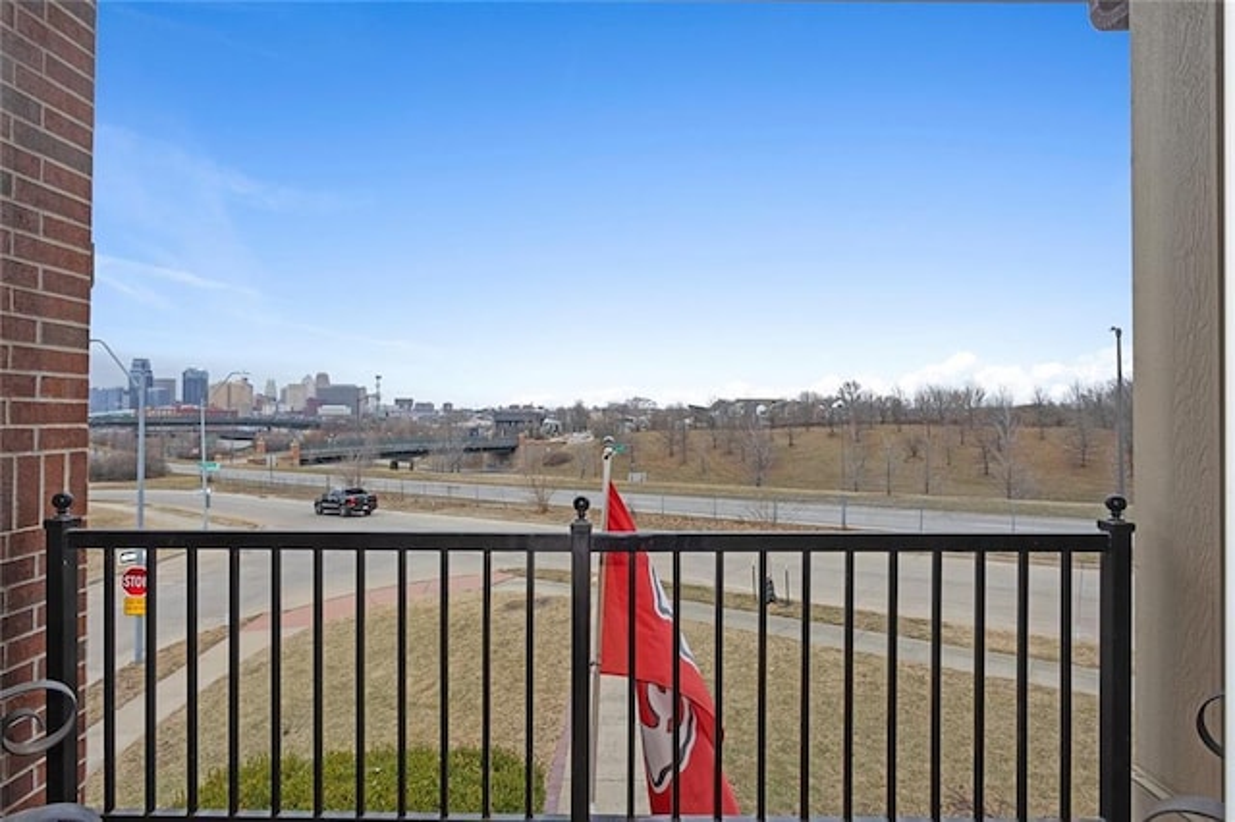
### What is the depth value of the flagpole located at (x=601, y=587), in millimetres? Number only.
2281

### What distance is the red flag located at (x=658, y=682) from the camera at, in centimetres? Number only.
222.8

